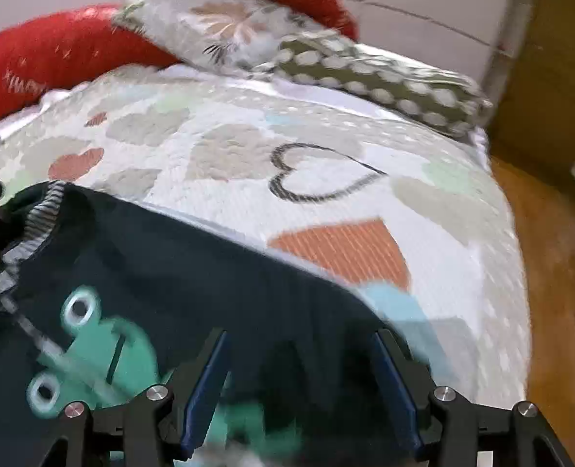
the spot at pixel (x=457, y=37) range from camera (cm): 133.0
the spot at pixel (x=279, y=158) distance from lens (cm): 33.1
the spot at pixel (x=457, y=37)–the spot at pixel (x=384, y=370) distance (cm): 205.0
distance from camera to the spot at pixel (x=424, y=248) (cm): 24.5
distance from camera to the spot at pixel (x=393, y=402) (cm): 7.7
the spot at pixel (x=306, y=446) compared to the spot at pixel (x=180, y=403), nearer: spot at pixel (x=180, y=403)
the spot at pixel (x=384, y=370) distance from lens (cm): 8.9
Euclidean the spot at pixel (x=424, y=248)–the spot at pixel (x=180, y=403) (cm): 23.5
